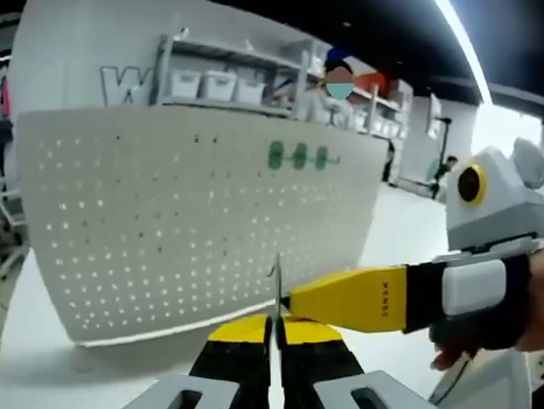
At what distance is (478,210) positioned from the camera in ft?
0.387

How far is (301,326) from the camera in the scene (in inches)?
3.58

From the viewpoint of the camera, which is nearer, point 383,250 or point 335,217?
point 335,217

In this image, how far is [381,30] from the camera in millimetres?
2590

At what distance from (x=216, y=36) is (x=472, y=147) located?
5100mm

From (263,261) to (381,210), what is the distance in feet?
3.378

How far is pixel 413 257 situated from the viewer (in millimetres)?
780

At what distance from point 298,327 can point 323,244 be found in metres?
0.464

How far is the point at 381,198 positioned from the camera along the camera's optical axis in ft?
5.091

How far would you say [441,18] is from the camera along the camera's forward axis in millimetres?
1831

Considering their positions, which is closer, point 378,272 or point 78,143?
point 378,272

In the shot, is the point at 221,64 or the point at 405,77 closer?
the point at 221,64

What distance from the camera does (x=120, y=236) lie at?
0.285 metres

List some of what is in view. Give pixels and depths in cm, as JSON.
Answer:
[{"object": "white pegboard", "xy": [183, 217], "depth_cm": 33.1}]

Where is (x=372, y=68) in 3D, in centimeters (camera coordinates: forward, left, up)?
(393.7, -193.1, 257.4)

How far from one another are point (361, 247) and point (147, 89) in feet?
8.543

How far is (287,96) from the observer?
2908mm

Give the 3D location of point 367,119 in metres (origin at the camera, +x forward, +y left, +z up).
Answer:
(3.437, -1.453, 1.281)
